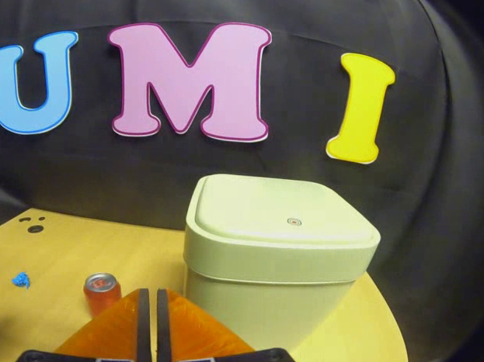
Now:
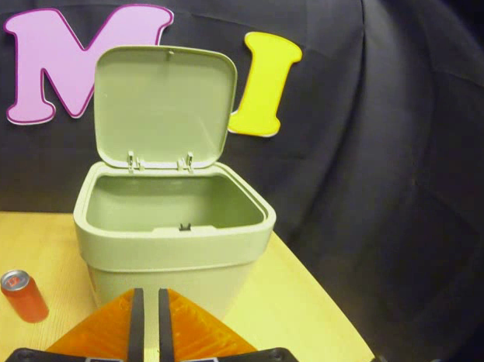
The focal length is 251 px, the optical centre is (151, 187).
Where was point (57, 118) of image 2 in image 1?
[161, 133]
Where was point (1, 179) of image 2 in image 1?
[101, 187]
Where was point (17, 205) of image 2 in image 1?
[113, 213]
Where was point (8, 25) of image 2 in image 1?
[111, 38]
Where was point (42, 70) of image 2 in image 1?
[148, 84]
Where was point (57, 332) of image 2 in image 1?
hidden
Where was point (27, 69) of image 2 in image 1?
[133, 82]
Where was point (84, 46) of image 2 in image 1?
[188, 63]
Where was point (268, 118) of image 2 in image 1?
[367, 143]
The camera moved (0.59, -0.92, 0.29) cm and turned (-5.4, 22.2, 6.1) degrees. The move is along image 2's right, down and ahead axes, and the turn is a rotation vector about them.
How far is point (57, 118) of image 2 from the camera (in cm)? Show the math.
In image 1: (161, 133)
Lens distortion: too large to triangulate
Depth: about 50.1 cm
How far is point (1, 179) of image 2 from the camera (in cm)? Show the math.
In image 1: (101, 187)
Lens distortion: too large to triangulate
Depth: about 58.9 cm
